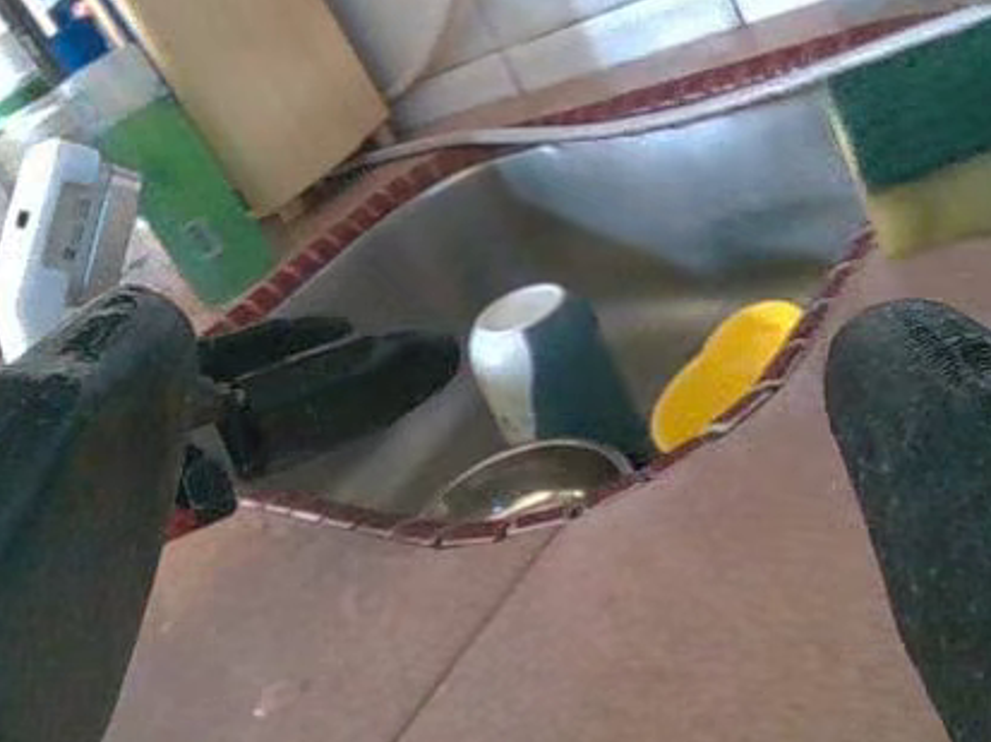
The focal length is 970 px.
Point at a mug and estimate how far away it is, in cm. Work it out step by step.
Position in the image: (543, 363)
Edge pixels: (493, 413), (611, 359)
Apparent span = sqrt((611 - 493)^2 + (413 - 359)^2) = 130 px
Actual span: about 7.3 cm
Depth = focal length * actual span / apparent span = 970 * 7.3 / 130 = 54.5 cm
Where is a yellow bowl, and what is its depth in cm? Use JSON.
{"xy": [745, 344], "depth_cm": 47.6}
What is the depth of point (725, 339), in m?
0.485
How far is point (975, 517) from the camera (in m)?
0.073
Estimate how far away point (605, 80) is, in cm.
63.6
